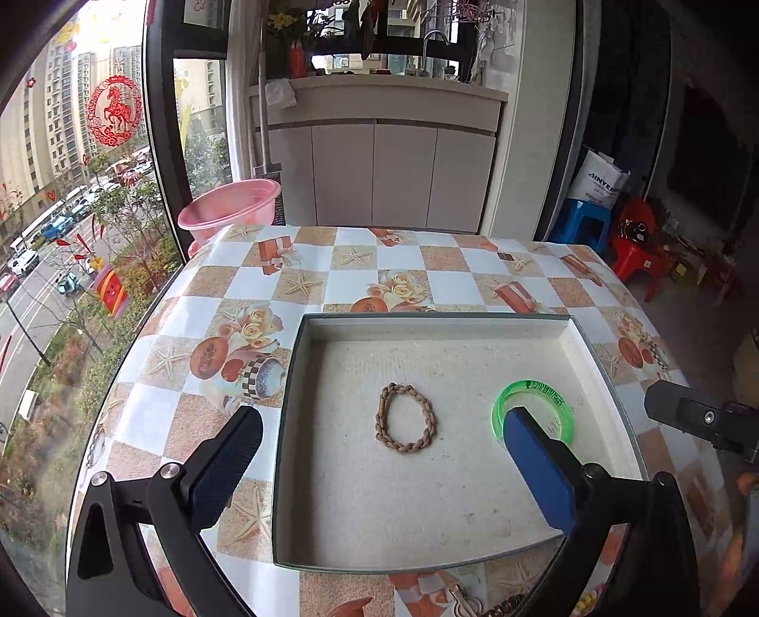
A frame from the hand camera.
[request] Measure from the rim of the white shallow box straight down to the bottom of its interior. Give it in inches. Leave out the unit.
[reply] 1.1
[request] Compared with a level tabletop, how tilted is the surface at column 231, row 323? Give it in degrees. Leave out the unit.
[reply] 0
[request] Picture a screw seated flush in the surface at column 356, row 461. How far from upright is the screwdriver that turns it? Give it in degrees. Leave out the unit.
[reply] 4
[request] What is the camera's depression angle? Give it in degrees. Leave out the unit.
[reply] 42
